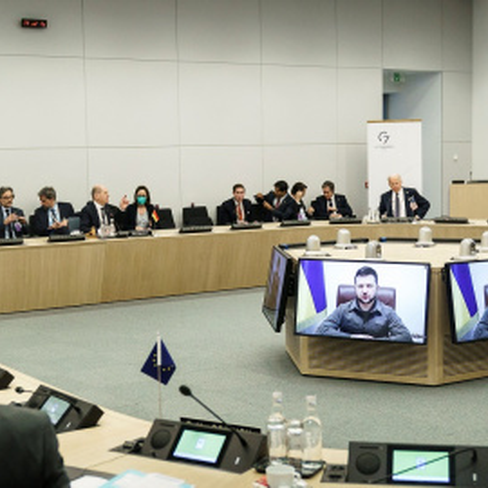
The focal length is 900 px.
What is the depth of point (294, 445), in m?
3.14
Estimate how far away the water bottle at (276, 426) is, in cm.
313.3
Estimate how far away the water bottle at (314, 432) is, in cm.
311.5
